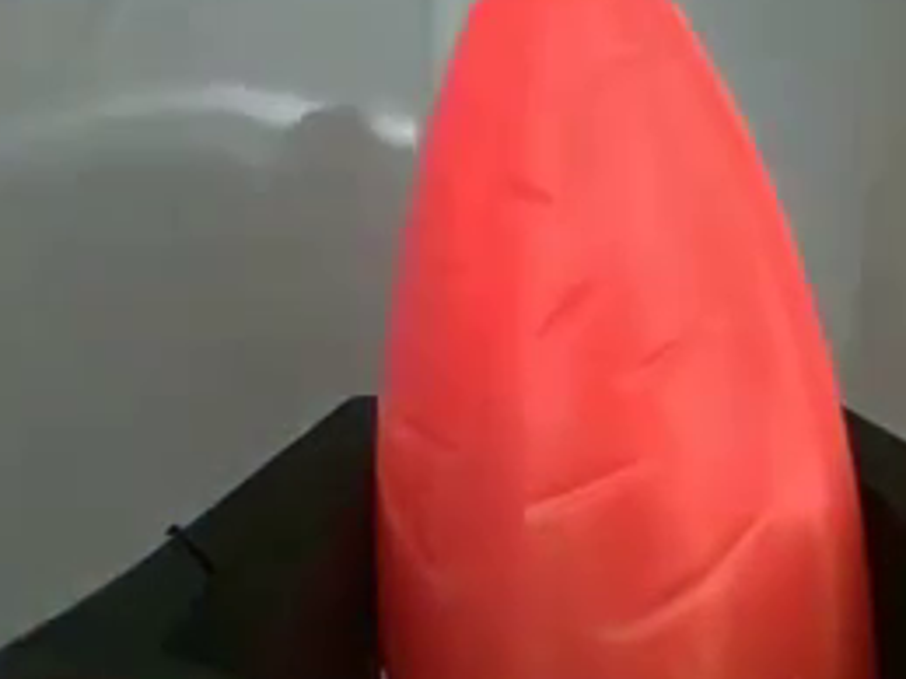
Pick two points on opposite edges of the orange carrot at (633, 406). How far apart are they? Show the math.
True size ≈ 3.6 cm
Edge pixels: (379, 406), (837, 406)
Size in the image = 837 − 379 = 458 px
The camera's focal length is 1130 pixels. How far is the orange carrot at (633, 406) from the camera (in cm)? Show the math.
Depth = focal length × true size ÷ size in the image = 1130 × 3.6 ÷ 458 = 8.9 cm
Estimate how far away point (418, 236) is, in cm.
9.3
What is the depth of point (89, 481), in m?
0.134
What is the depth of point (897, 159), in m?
0.169
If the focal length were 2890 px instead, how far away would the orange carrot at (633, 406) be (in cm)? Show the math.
Depth = focal length × true size ÷ size in the image = 2890 × 3.6 ÷ 458 = 22.7 cm
